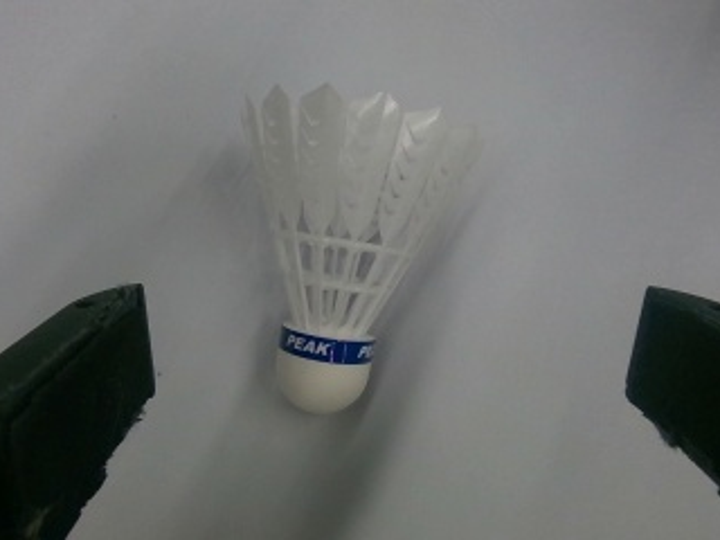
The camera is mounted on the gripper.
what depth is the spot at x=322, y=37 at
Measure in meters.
0.176 meters or so.
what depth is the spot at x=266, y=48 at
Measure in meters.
0.173 meters or so.
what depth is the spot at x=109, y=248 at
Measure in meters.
0.152 meters or so.
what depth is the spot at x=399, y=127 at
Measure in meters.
0.108 meters or so.
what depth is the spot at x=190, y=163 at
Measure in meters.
0.160 meters or so.
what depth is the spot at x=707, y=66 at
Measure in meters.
0.190 meters or so.
